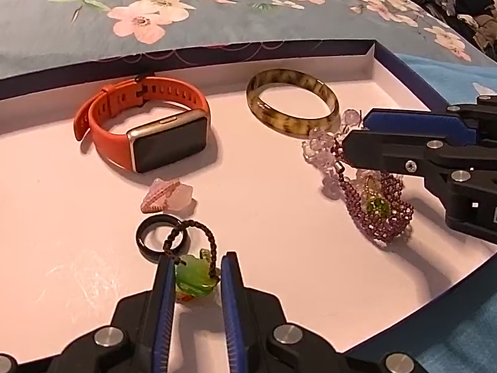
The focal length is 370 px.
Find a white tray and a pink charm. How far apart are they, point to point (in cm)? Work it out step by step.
White tray: pixel (48, 241), depth ~ 15.4 cm
Pink charm: pixel (169, 196), depth ~ 16.7 cm
Offset in the image plane ~ 5.7 cm
Depth offset = 16.7 - 15.4 = 1.3 cm
Total distance = sqrt(offset in the image plane**2 + depth offset**2) = sqrt(5.7**2 + 1.3**2) = 5.8 cm
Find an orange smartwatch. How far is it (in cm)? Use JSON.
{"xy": [147, 133], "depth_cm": 17.0}
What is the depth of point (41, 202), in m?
0.168
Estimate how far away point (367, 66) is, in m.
0.267
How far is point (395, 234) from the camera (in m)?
0.162
